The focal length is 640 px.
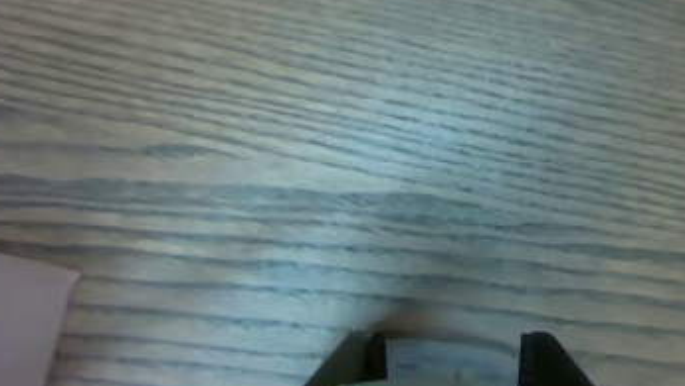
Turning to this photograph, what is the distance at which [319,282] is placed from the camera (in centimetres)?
23.0

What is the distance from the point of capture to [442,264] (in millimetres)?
226

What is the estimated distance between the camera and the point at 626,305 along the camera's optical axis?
0.716ft

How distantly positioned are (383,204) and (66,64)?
124 mm

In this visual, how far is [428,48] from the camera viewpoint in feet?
0.755

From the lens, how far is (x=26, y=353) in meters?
0.238

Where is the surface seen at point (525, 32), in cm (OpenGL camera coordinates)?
(6.8, 5.9, -22.7)

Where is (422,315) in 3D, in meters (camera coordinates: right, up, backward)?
(0.029, -0.042, -0.225)

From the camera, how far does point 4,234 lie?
242 mm

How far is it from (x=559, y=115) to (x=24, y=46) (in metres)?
0.194

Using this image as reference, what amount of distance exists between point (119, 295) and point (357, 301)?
0.081 m

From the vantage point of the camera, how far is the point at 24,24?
246 mm

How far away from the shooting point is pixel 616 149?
8.70 inches

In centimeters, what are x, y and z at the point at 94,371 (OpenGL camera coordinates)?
(-8.1, -5.9, -23.6)

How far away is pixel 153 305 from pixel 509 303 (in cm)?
12.2

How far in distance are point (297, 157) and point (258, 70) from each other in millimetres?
35

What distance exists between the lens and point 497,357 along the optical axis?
0.222 metres

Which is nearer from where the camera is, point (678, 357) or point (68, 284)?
point (678, 357)

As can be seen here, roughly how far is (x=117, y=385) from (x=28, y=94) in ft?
0.348
